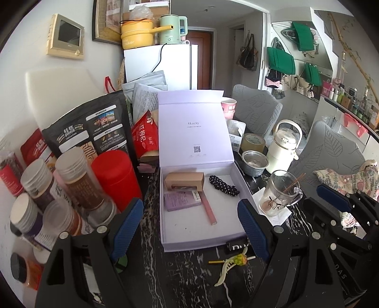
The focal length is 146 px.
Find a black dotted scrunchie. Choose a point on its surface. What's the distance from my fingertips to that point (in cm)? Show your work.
Where the fingertips would meet: at (188, 198), depth ≈ 13.1 cm
Black dotted scrunchie: at (224, 186), depth ≈ 39.4 cm
Ahead = object depth − fingertip depth = 39.4 − 13.1 = 26.3 cm
Right of the fingertips ≈ 9.9 cm
Down from the fingertips ≈ 3.7 cm
Total distance = √(ahead² + right² + down²) = √(26.3² + 9.9² + 3.7²) = 28.3 cm
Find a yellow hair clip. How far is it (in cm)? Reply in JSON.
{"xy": [225, 270], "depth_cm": 22.4}
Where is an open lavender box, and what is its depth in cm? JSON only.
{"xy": [201, 243], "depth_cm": 26.0}
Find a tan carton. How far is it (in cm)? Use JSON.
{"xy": [185, 180], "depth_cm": 37.4}
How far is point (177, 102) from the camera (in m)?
0.470
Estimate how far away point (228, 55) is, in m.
2.488
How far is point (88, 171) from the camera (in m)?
0.191
